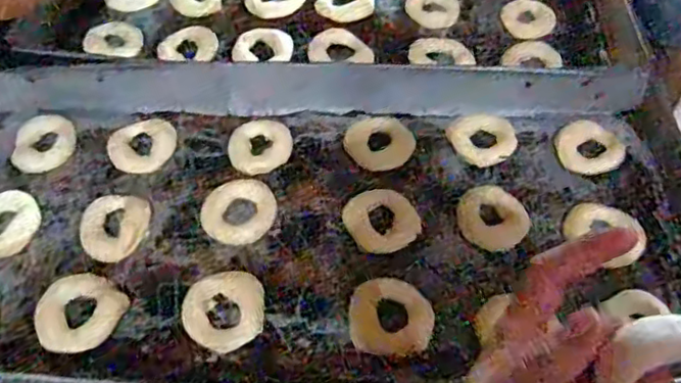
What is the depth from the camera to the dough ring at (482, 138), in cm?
76.7
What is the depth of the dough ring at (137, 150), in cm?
77.1
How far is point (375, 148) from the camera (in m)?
0.762
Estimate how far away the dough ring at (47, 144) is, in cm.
79.2
